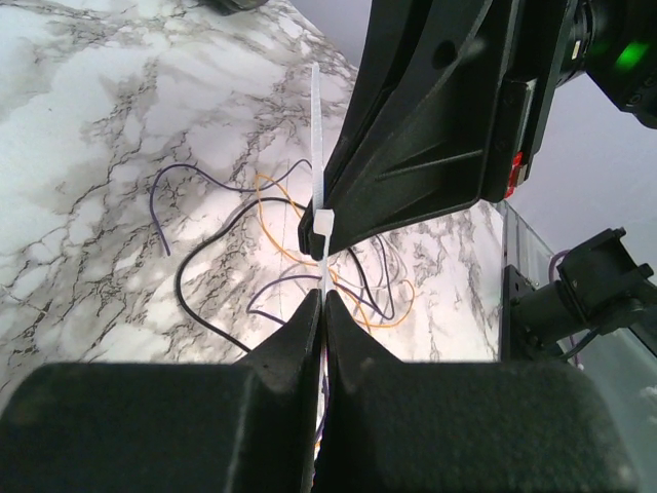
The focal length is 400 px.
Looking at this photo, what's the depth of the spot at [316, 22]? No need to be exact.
664 millimetres
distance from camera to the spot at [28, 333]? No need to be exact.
180 millimetres
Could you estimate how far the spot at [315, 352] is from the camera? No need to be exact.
88 millimetres
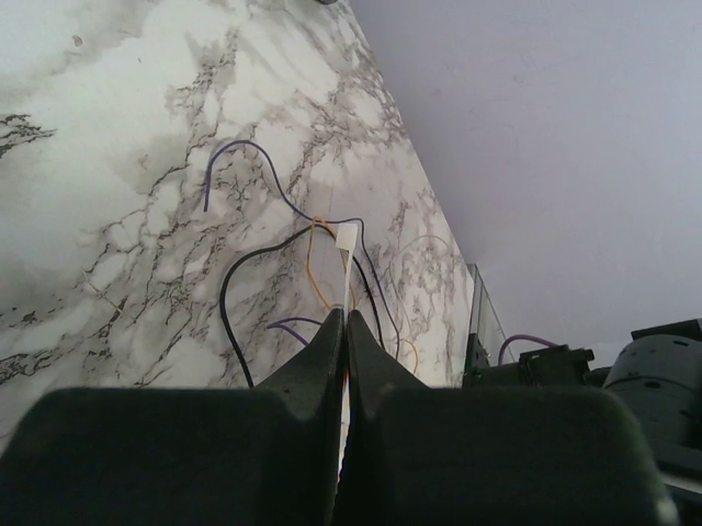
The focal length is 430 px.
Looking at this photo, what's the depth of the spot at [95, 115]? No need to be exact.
193 millimetres
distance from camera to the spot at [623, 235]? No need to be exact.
721 millimetres
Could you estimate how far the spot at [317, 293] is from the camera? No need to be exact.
308 millimetres
